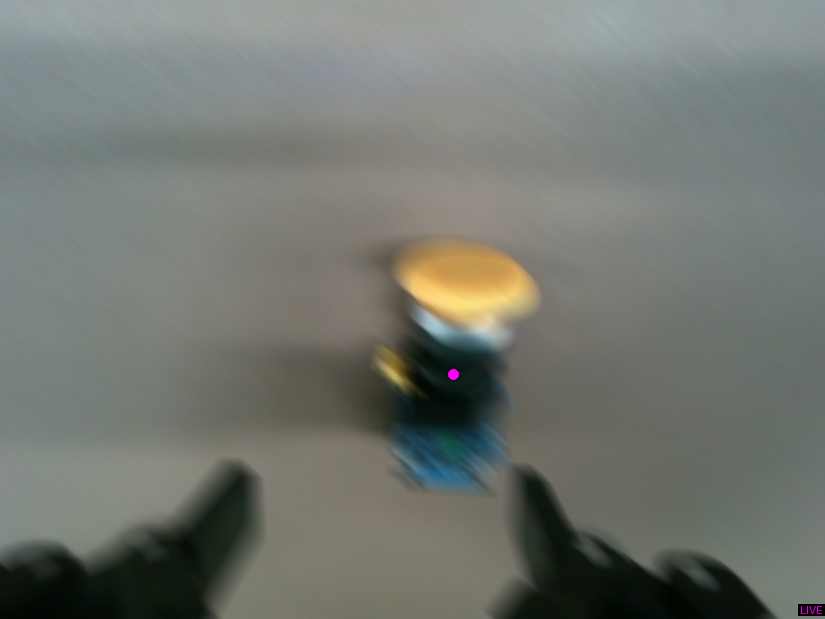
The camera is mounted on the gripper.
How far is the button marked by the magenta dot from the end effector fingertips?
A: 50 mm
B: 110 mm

A

